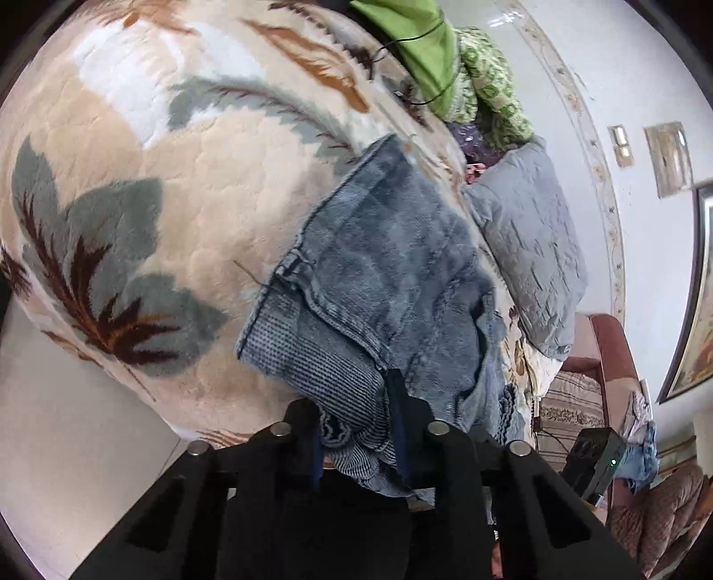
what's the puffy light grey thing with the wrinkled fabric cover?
a pillow
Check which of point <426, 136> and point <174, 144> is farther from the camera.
point <426, 136>
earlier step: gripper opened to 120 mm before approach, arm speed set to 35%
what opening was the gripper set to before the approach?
The gripper was opened to 120 mm.
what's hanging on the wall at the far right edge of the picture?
It's a framed picture with a dark frame.
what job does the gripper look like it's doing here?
It seems to be handling a denim garment on the bed, maybe to fold or tidy it.
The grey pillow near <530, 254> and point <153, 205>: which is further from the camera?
grey pillow near <530, 254>
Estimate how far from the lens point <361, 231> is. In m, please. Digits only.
0.117
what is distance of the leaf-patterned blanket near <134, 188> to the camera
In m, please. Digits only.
0.072
